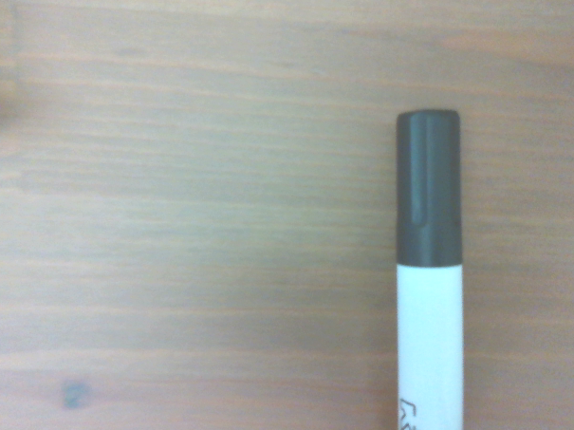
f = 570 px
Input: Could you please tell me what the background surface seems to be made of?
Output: Wood
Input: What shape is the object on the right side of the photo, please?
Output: A long, thin cylinder
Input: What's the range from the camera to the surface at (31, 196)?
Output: Around 15.9 cm.
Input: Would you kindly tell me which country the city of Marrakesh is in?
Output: Marrakesh is in Morocco.
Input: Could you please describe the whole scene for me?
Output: A marker with a white body and a dark grey cap lies on a wooden surface, with its capped end pointing towards the top of the photo. The rest of the surface is mostly bare, with visible grain and a small dark knot near the lower left. The lower end of the marker is cut off by the edge of the photo.
